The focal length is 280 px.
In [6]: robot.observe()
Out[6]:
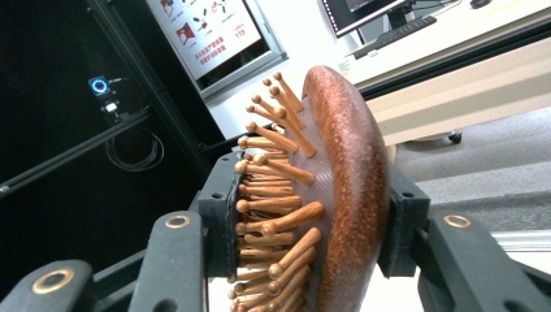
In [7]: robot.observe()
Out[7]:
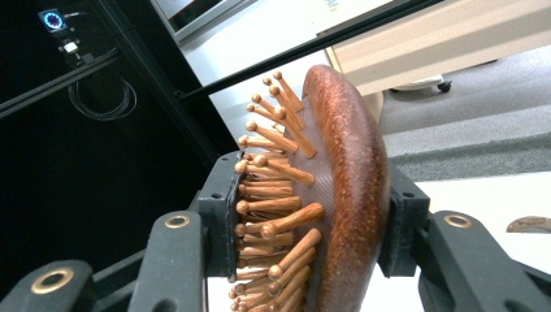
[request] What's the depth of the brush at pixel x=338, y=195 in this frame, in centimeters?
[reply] 7.1 cm
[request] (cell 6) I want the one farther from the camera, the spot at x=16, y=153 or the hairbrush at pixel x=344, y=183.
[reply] The spot at x=16, y=153
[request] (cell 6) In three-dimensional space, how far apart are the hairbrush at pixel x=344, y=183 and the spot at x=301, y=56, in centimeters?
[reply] 135.9 cm
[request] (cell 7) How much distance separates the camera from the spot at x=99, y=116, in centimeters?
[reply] 123.8 cm
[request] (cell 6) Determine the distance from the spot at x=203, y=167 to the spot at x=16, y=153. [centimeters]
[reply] 73.9 cm
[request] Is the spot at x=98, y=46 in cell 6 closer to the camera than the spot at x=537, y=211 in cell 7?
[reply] No
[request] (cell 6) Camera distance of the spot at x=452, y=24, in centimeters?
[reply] 106.0 cm
